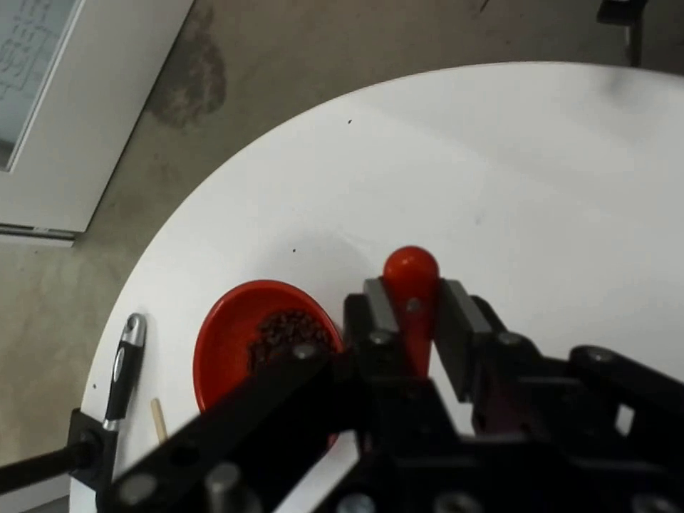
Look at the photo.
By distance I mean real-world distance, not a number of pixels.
The segment joining point <489, 94> and point <10, 99> has a length of 151 cm.
Checking point <1, 283> against point <154, 127>, the farther from the camera turns out to be point <1, 283>.
Measured in 3D, the distance from point <194, 93> to point <1, 283> is 121 cm.
For point <10, 99> versus point <72, 201>, the deeper object is point <72, 201>.
As the crow flies, point <1, 335> to point <154, 127> is 113 cm.
In camera coordinates, point <489, 94> has a depth of 42 cm.
Of point <1, 335> and point <194, 93>, the more remote from the camera is point <1, 335>.
